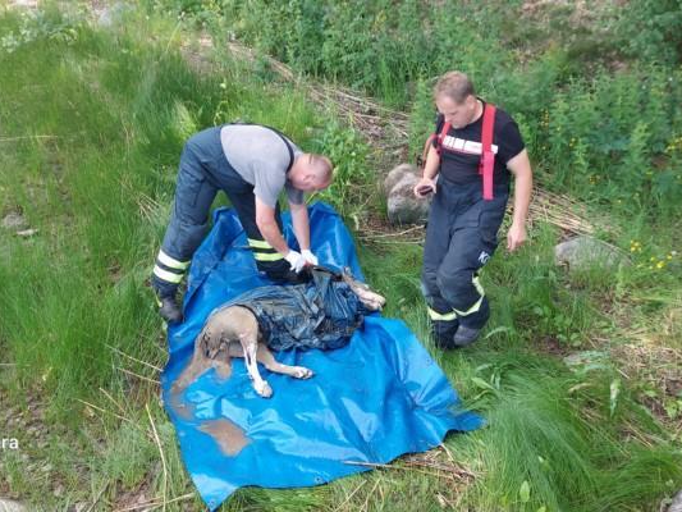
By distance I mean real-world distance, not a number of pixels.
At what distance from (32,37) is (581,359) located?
6.00 metres

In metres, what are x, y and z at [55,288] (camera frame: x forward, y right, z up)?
(3.68, -1.71, -0.20)

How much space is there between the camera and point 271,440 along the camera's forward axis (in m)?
3.21

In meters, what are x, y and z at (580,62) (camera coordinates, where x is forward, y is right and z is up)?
(5.98, 2.33, 1.89)

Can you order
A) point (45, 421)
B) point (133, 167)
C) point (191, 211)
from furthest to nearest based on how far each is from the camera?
point (133, 167), point (191, 211), point (45, 421)

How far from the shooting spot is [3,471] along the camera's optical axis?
3.02 metres

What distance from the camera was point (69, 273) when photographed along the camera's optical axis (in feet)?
12.6

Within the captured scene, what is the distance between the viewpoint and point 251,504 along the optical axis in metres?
2.91

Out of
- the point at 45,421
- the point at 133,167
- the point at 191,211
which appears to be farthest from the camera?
the point at 133,167

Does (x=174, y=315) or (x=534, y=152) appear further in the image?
(x=534, y=152)

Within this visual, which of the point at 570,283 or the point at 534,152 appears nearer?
the point at 570,283

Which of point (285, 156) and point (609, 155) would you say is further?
point (609, 155)

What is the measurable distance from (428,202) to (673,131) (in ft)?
6.43

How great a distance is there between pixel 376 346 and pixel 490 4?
4.53 meters

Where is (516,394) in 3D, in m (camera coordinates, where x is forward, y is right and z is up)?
(3.27, 0.93, -0.74)

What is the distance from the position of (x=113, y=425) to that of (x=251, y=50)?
4.72 m

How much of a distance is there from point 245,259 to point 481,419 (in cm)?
210

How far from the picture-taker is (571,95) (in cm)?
513

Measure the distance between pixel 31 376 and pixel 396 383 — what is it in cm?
204

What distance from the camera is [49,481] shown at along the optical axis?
3.01 m

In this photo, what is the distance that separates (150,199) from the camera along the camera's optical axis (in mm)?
4667

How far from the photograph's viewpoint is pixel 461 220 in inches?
134

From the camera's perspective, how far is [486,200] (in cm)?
329
